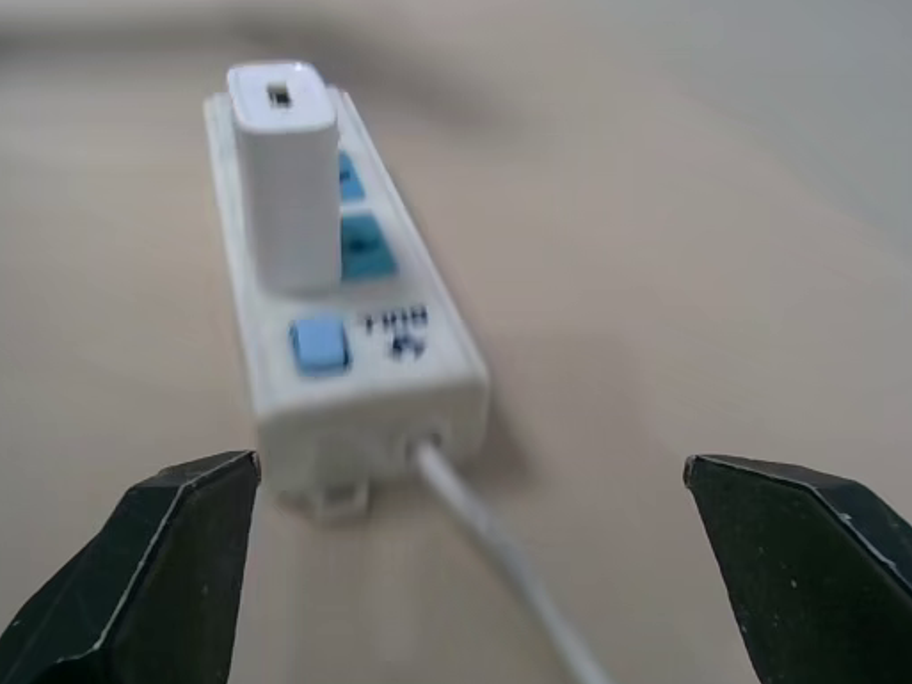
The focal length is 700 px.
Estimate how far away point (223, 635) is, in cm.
8.2
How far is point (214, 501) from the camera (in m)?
0.083
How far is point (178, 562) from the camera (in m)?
0.070
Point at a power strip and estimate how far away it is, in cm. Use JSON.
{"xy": [367, 368], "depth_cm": 17.4}
